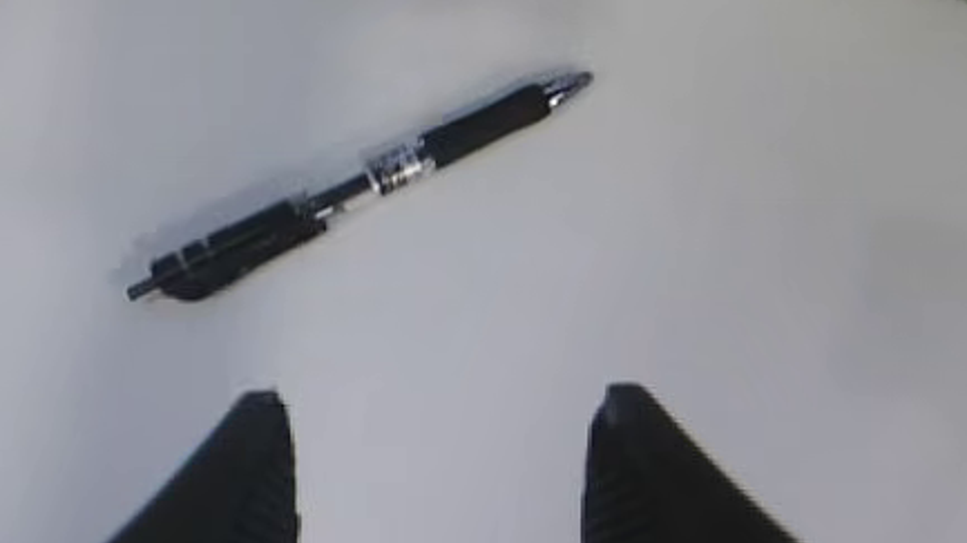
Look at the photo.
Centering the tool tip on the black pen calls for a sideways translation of 56 mm to the left.
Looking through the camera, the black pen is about 306 mm away.
